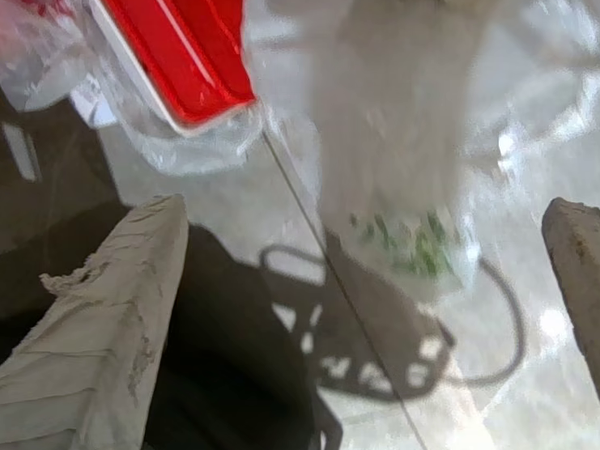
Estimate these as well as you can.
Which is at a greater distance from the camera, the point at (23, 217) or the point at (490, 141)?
the point at (23, 217)
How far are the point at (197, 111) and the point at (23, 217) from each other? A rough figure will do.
354 millimeters
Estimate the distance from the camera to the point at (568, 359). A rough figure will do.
545 millimeters
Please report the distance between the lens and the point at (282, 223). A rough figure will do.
583 millimeters
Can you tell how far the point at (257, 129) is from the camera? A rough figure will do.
500 millimeters
